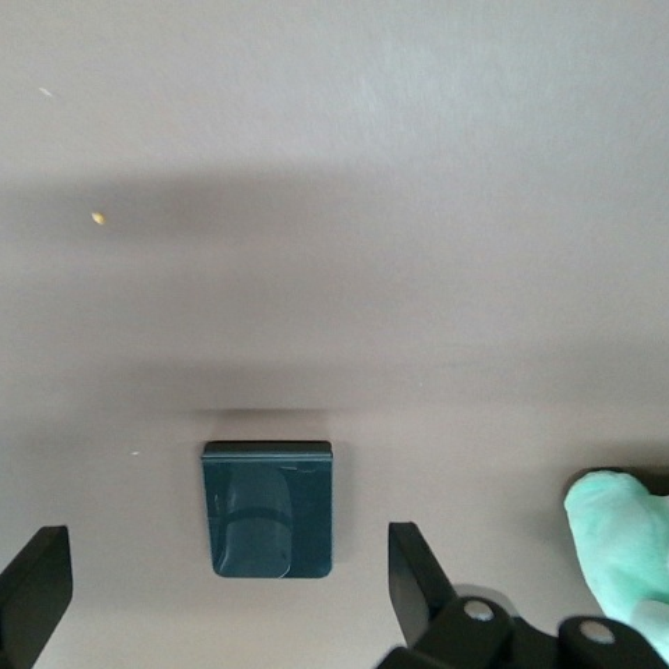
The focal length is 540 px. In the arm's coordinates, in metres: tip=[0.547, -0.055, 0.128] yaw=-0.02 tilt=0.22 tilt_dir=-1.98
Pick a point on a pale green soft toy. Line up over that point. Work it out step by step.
Pale green soft toy: pixel (639, 559)
Where the gripper would land: (262, 376)
Gap right in the picture ≈ 0.171 m
Gap up in the picture ≈ -0.060 m
Picture right, in the arm's axes = (cos(yaw), sin(yaw)) = (cos(-0.02), sin(-0.02)) = (1.000, -0.020)
Picture up, in the arm's axes = (-sin(yaw), cos(yaw)) = (0.020, 1.000)
Move = gap right * picture right + gap up * picture up = 0.171 * (1.000, -0.020) + (-0.060) * (0.020, 1.000) = (0.170, -0.063) m
New position = tip + move = (0.547, -0.055) + (0.170, -0.063) = (0.717, -0.118) m
Distance to move = sqrt(0.170^2 + (-0.063)^2) = 0.181 m
Lined up already (within 0.02 m)? 0.181 >= 0.02, so no
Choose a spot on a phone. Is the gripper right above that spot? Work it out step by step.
Phone: pixel (269, 509)
Where the gripper would land: (262, 376)
Gap right in the picture ≈ 0.005 m
Gap up in the picture ≈ -0.072 m
Picture right, in the arm's axes = (cos(yaw), sin(yaw)) = (cos(-0.02), sin(-0.02)) = (1.000, -0.020)
Picture up, in the arm's axes = (-sin(yaw), cos(yaw)) = (0.020, 1.000)
Move = gap right * picture right + gap up * picture up = 0.005 * (1.000, -0.020) + (-0.072) * (0.020, 1.000) = (0.004, -0.072) m
New position = tip + move = (0.547, -0.055) + (0.004, -0.072) = (0.551, -0.127) m
Distance to move = sqrt(0.004^2 + (-0.072)^2) = 0.072 m
Lined up (within 0.02 m)? 0.072 >= 0.02, so no
